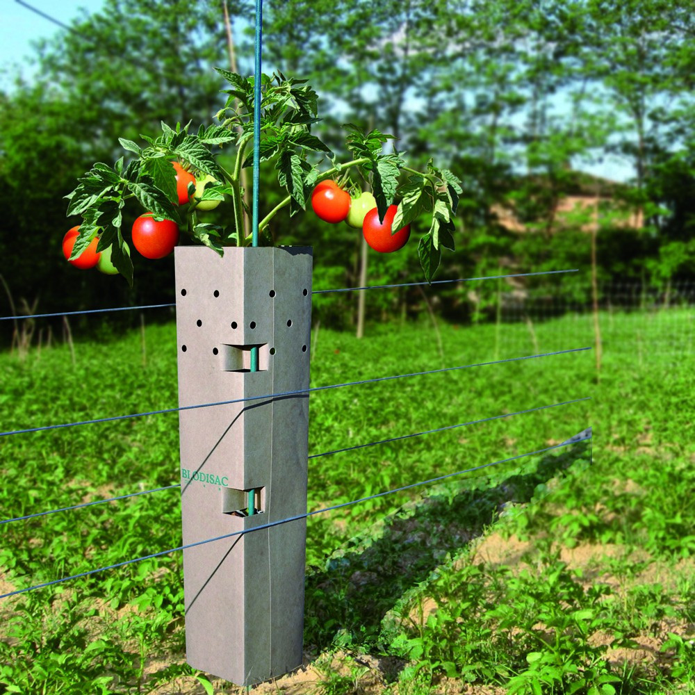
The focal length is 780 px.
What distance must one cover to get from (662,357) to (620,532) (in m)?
4.66

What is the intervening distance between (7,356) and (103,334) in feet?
7.68

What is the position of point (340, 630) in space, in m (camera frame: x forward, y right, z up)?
(2.60, -0.02, -0.95)

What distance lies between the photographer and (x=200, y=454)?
217 centimetres

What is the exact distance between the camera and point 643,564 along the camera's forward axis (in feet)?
11.1

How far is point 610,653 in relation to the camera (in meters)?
2.71

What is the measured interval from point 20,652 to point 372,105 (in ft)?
46.4

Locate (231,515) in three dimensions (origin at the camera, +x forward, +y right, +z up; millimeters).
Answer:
(2139, -320, -462)

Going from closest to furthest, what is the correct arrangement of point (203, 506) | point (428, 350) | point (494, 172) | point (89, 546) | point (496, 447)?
point (203, 506), point (89, 546), point (496, 447), point (428, 350), point (494, 172)

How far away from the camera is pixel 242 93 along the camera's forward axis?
213 centimetres

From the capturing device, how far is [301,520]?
227 cm

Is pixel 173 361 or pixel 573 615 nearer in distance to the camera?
pixel 573 615

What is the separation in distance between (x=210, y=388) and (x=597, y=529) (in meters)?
2.45

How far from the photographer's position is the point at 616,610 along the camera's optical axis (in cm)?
295

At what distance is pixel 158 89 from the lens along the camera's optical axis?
15164 millimetres

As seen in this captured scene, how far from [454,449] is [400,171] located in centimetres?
285

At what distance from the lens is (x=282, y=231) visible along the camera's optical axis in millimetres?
15039

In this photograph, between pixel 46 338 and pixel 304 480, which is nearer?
pixel 304 480

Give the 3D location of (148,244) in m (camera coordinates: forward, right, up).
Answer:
(2.08, -0.53, 0.27)

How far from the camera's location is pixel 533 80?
18.6 m

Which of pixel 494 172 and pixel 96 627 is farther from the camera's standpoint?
pixel 494 172

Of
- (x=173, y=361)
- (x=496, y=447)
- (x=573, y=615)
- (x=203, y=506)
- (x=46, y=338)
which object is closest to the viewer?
(x=203, y=506)

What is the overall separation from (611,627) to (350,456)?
1.98 meters
